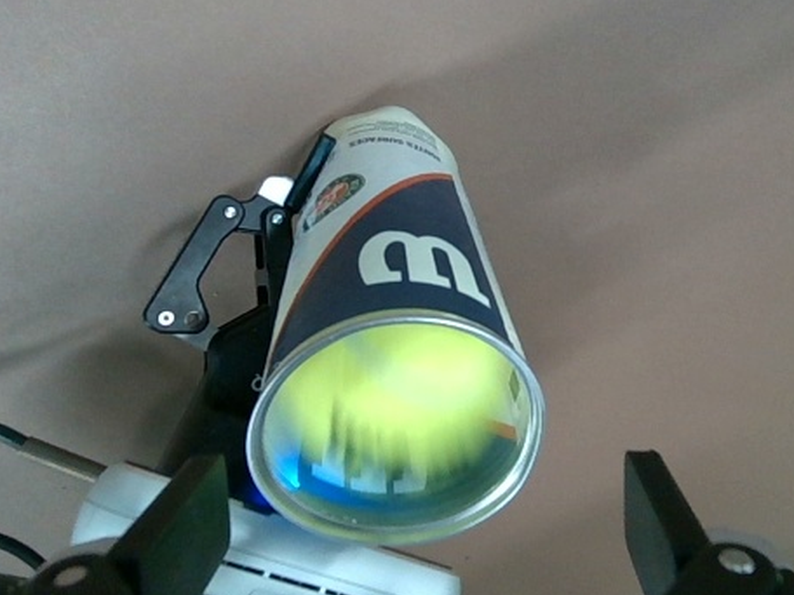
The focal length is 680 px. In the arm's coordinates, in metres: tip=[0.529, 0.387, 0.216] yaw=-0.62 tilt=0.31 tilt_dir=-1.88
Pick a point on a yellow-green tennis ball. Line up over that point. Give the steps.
Yellow-green tennis ball: at (390, 416)
Spot straight below the gripper: (425, 421)
Error right in the picture ≈ -0.008 m
Error up in the picture ≈ 0.001 m
Picture right, in the arm's axes = (cos(yaw), sin(yaw)) = (cos(-0.62), sin(-0.62)) = (0.814, -0.581)
Picture up, in the arm's axes = (-sin(yaw), cos(yaw)) = (0.581, 0.814)
Move = error right * picture right + error up * picture up = -0.008 * (0.814, -0.581) + 0.001 * (0.581, 0.814) = (-0.006, 0.005) m
Goal = tip + move = (0.529, 0.387) + (-0.006, 0.005) = (0.523, 0.392) m
Length of the move = sqrt((-0.006)^2 + 0.005^2) = 0.008 m
Lined up before the move (within 0.02 m)? 0.008 < 0.02, so yes
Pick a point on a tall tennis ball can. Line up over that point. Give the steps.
Tall tennis ball can: at (399, 260)
Spot straight below the gripper: (425, 421)
Error right in the picture ≈ -0.004 m
Error up in the picture ≈ 0.037 m
Picture right, in the arm's axes = (cos(yaw), sin(yaw)) = (cos(-0.62), sin(-0.62)) = (0.814, -0.581)
Picture up, in the arm's axes = (-sin(yaw), cos(yaw)) = (0.581, 0.814)
Move = error right * picture right + error up * picture up = -0.004 * (0.814, -0.581) + 0.037 * (0.581, 0.814) = (0.018, 0.032) m
Goal = tip + move = (0.529, 0.387) + (0.018, 0.032) = (0.547, 0.419) m
Length of the move = sqrt(0.018^2 + 0.032^2) = 0.037 m
Lined up before the move (within 0.02 m)? 0.037 >= 0.02, so no
